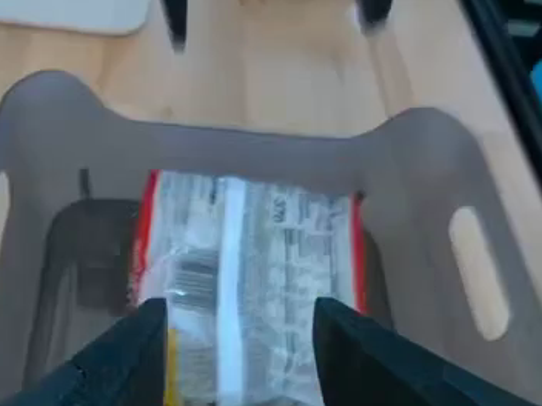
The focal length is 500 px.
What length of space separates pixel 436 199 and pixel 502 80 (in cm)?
13.9

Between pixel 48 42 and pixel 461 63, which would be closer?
pixel 48 42

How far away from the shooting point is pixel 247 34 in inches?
14.28

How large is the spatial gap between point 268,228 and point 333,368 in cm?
14.4

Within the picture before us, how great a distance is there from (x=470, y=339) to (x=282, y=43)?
227 mm

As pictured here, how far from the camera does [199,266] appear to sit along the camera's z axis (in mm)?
213

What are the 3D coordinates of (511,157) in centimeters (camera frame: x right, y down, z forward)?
(15.6, -2.9, 35.7)

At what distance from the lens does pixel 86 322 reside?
0.724ft

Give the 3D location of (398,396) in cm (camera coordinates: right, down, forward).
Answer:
(1.8, 2.7, 7.2)

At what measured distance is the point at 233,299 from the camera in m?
0.21

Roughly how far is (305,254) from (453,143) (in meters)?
0.17

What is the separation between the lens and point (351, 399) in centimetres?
8.6

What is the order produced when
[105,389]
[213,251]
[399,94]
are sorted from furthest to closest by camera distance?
1. [399,94]
2. [213,251]
3. [105,389]

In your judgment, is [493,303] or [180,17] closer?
[180,17]

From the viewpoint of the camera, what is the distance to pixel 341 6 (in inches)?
16.10

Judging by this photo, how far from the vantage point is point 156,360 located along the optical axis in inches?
3.27

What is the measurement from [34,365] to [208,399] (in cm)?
8.2

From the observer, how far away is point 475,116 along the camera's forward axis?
0.37 metres

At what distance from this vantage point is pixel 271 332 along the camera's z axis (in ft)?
0.67

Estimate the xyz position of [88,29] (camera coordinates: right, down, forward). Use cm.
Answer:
(-12.1, -11.6, 32.2)

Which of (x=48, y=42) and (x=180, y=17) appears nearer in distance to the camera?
(x=180, y=17)

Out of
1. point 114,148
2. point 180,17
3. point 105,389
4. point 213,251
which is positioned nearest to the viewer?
point 105,389

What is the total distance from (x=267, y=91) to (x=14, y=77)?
16.0 centimetres
